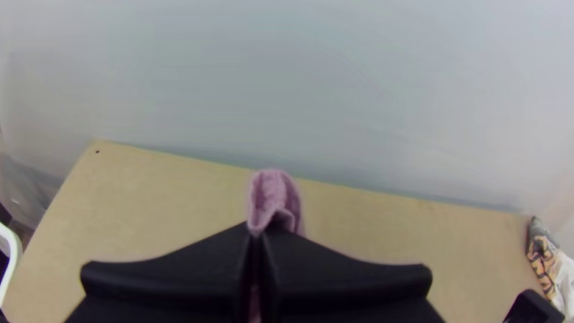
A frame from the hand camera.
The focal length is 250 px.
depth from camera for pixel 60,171 I'd estimate 396 mm.
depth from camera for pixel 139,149 I'd estimate 354 mm.
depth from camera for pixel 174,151 I'd estimate 371 mm.
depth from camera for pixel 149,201 I'd estimate 298 mm.
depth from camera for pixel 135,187 I'd estimate 305 mm.
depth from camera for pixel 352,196 I'd estimate 387 mm.
